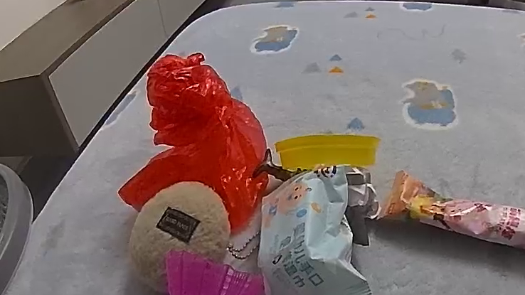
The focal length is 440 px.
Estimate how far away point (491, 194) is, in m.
0.321
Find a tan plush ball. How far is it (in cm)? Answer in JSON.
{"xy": [179, 231], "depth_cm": 26.0}
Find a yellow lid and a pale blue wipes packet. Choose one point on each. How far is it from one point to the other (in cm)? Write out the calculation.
Yellow lid: at (328, 148), depth ≈ 29.5 cm
Pale blue wipes packet: at (309, 261), depth ≈ 22.6 cm
Gap in the image plane ≈ 6.7 cm
Depth gap = 29.5 − 22.6 = 6.9 cm
Total distance = √(gap in the image plane² + depth gap²) = √(6.7² + 6.9²) = 9.6 cm
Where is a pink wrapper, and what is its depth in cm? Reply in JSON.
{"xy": [470, 216], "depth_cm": 27.9}
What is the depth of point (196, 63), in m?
0.293
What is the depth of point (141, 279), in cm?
26.1
